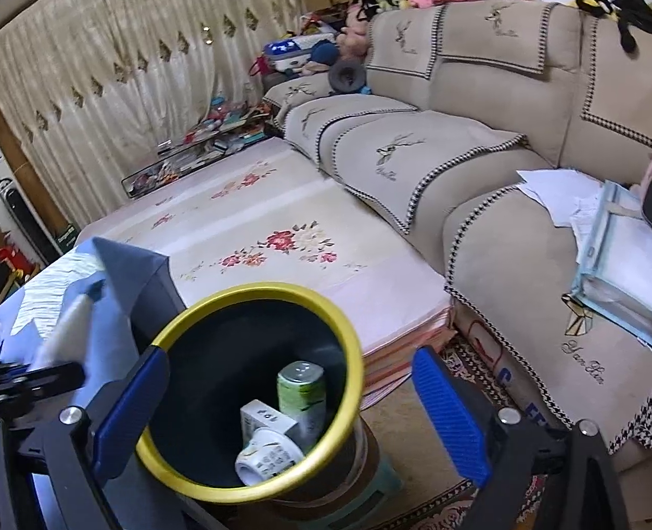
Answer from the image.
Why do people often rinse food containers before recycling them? Rinsing removes leftovers that could smell, attract pests or contaminate other recyclables.
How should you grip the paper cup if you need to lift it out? Pinch it gently so the thin sides don't get crushed.
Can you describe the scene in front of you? I'm in a living room with a long padded sofa beside a low surface covered by a floral cloth. A dark bin with a yellow rim stands close to me with some rubbish inside, and patterned curtains hang in the background.
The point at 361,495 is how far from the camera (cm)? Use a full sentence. The point at 361,495 has a depth from the camera of 45.7 centimetres.
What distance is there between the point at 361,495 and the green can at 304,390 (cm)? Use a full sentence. Taking depth into account, the point at 361,495 and the green can at 304,390 are 29.3 centimetres apart.
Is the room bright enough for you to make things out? Yes, it's well lit
